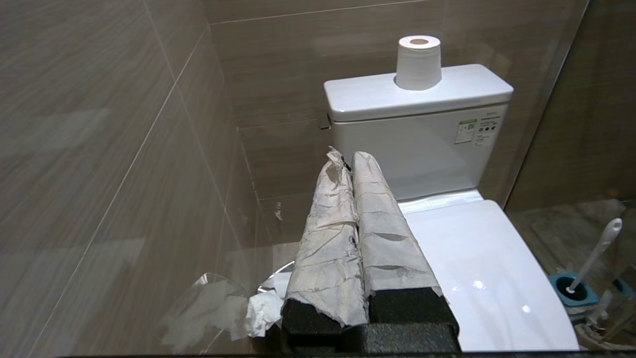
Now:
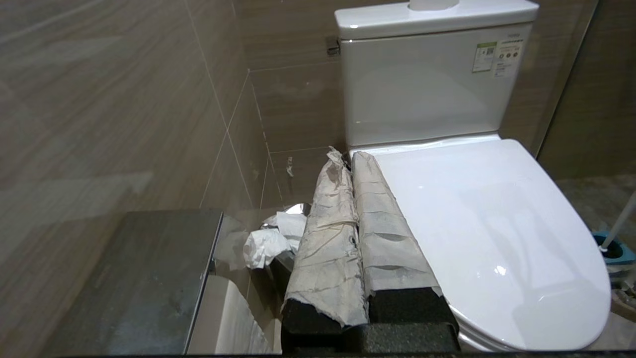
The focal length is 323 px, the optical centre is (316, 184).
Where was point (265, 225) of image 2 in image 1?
[263, 290]
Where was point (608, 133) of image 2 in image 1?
[571, 171]
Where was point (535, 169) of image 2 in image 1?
[513, 234]
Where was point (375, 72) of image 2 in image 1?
[365, 147]
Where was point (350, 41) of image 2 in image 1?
[342, 122]
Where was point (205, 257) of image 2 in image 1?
out of view
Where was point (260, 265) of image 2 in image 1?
[261, 333]
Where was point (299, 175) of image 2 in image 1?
[288, 217]
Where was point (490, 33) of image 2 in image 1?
[470, 112]
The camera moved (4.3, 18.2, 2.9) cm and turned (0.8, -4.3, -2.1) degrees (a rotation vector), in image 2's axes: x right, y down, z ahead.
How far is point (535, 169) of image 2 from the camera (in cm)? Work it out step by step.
Same point in image 1: (513, 234)
Lens distortion: small
Corrected for the turn = (513, 234) rotated by (-0.8, 4.3, 2.1) degrees = (546, 249)
Shift in y = 249 - 169 = 80 px
Pixels from centre = 249 - 184 = 65 px
Depth = (focal length * move down - pixels from centre * move ahead) / shift = (323 * 18.2 - 65 * 2.9) / 80 = (5878.6 - 188.5) / 80 = 5690.1 / 80 = 71.1 cm
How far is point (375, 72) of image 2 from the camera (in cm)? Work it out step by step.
Same point in image 1: (365, 147)
Lens distortion: small
Corrected for the turn = (365, 147) rotated by (-0.8, 4.3, 2.1) degrees = (391, 153)
Shift in y = 153 - 72 = 81 px
Pixels from centre = 153 - 184 = -31 px
Depth = (focal length * move down - pixels from centre * move ahead) / shift = (323 * 18.2 - (-31) * 2.9) / 81 = (5878.6 - (-89.9)) / 81 = 5968.5 / 81 = 73.7 cm
